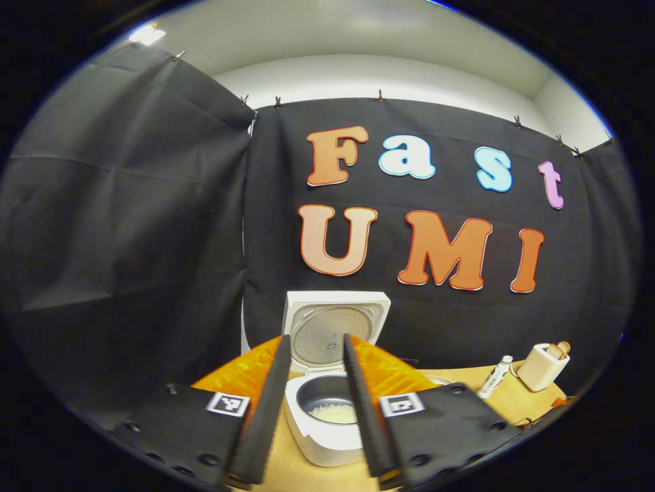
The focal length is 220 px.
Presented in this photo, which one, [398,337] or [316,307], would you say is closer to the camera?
[316,307]

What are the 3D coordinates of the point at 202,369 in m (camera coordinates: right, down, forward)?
(-0.505, 0.580, 0.653)

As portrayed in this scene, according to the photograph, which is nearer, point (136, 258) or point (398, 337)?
point (136, 258)

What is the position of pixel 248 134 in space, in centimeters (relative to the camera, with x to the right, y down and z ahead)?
(-44.4, -73.2, 104.2)

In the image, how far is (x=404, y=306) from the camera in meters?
0.788

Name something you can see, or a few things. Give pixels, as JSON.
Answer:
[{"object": "bottle", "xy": [494, 377]}]

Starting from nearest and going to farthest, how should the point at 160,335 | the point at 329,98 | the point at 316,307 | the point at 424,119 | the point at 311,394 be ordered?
the point at 316,307
the point at 311,394
the point at 160,335
the point at 424,119
the point at 329,98

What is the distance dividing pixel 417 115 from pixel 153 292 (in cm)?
137.6

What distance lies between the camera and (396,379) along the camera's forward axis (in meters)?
0.079

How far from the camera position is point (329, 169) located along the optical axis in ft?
2.991

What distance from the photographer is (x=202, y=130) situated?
0.711m

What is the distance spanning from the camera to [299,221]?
0.945 m

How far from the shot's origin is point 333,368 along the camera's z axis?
440mm

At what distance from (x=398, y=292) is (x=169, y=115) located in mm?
1194

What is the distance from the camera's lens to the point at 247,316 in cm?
98.1

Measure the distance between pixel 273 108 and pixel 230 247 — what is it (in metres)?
0.937

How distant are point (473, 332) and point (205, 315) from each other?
43.56 inches

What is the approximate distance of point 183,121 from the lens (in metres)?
0.594
